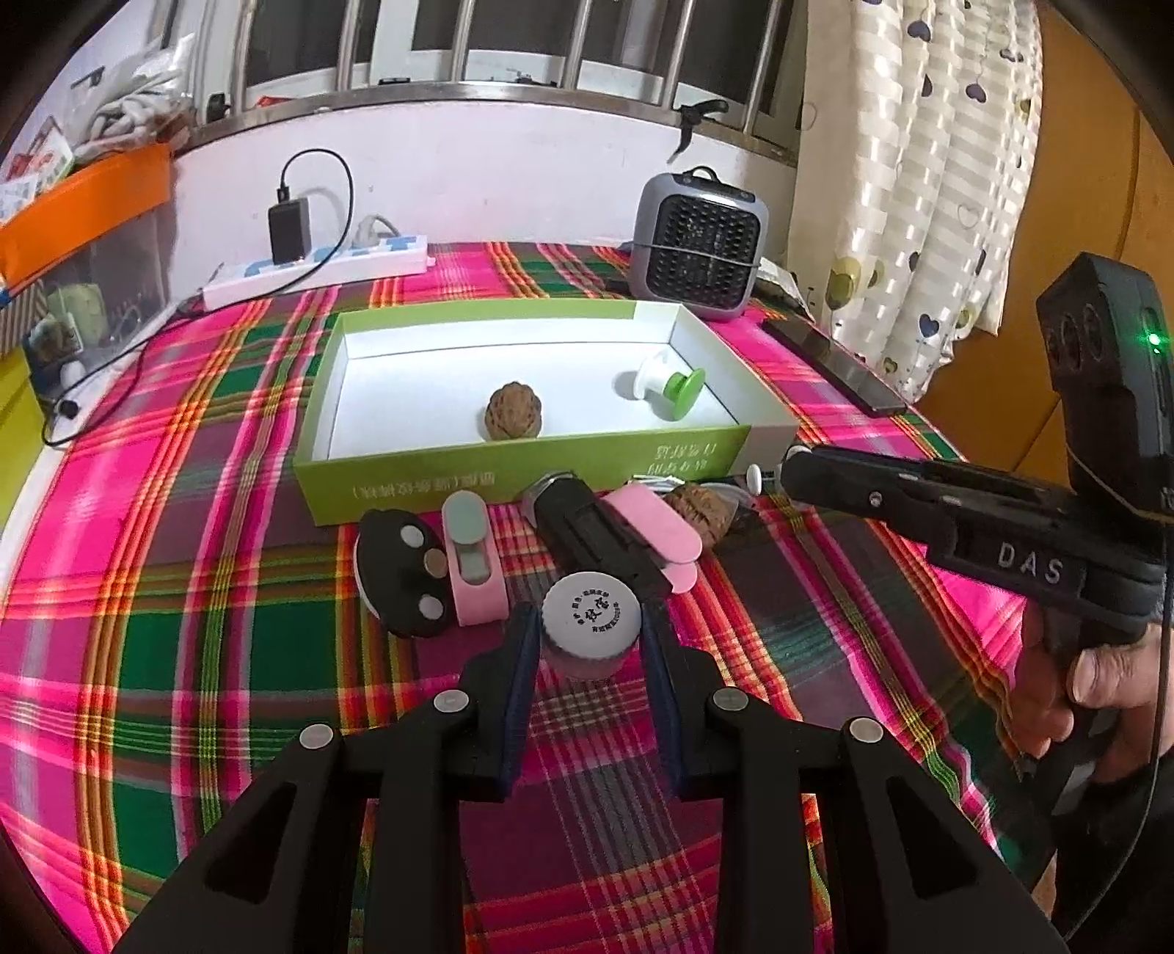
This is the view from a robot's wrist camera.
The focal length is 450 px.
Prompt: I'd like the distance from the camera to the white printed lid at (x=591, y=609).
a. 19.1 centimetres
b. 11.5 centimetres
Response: b.

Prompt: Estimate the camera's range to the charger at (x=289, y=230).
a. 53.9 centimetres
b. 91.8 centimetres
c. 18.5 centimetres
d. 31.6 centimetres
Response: d.

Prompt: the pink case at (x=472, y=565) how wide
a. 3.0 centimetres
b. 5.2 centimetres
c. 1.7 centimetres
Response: c.

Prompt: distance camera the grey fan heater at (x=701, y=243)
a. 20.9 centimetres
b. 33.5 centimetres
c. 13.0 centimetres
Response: b.

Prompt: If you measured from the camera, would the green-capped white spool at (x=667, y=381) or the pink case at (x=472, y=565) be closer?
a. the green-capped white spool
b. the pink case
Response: b.

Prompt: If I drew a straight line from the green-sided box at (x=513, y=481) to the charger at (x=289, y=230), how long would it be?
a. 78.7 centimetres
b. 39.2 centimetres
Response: b.

